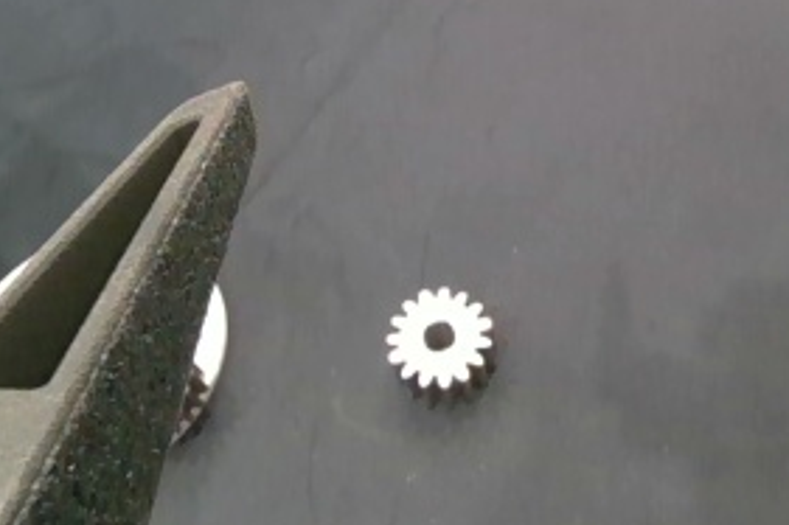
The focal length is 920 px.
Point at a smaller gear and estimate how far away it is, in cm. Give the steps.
Pixel: (445, 352)
Opposite edges: (415, 298), (468, 391)
Size in the image = sqrt((468 - 415)^2 + (391 - 298)^2) = 107 px
Physical size: about 5.3 cm
Distance from the camera = focal length * physical size / size in the image = 920 * 5.3 / 107 = 45.6 cm
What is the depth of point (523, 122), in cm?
54.4
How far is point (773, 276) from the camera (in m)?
0.48
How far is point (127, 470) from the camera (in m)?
0.08
